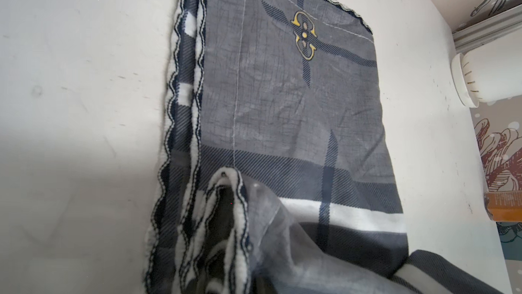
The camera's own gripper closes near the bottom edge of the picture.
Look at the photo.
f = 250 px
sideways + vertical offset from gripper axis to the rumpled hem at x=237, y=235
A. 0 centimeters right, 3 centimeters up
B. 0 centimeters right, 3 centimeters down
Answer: A. 0 centimeters right, 3 centimeters up
